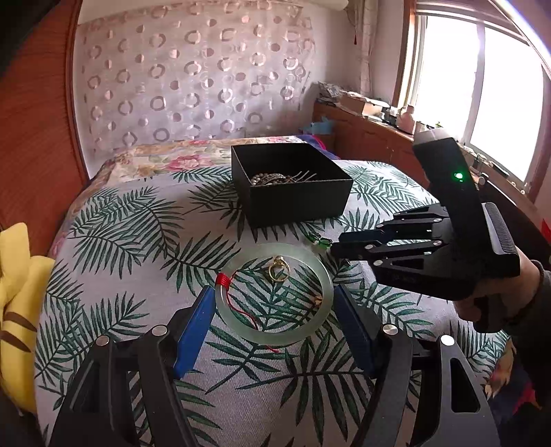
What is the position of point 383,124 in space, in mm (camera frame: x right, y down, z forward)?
(863, -877, 1369)

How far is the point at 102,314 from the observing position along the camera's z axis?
0.14m

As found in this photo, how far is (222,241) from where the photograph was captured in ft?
0.73

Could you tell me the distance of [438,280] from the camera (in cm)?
10.6

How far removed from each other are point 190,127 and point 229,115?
0.40 metres

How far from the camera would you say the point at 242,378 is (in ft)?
0.41

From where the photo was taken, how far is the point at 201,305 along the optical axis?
94 mm

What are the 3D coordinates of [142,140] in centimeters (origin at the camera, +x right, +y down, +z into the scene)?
(-126.9, -89.7, 159.8)

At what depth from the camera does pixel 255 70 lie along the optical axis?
155.4cm

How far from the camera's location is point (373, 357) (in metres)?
0.06

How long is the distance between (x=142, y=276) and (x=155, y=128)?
6.601 ft

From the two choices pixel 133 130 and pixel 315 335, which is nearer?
pixel 315 335

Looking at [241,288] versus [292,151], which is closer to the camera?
[241,288]

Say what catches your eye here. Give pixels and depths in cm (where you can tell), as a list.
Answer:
- cluttered wooden cabinet (372, 134): 142.5 cm
- leaf-print cloth (138, 254): 19.4 cm
- gold ring (276, 271)
- circle-patterned curtain (193, 79): 142.4 cm
- pale green jade bangle (302, 330)
- yellow plush toy (17, 285)

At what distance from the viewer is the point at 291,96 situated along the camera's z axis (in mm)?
1833

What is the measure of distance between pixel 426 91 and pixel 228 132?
79.22 inches

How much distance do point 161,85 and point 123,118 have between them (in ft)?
1.52

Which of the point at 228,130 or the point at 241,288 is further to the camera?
the point at 228,130
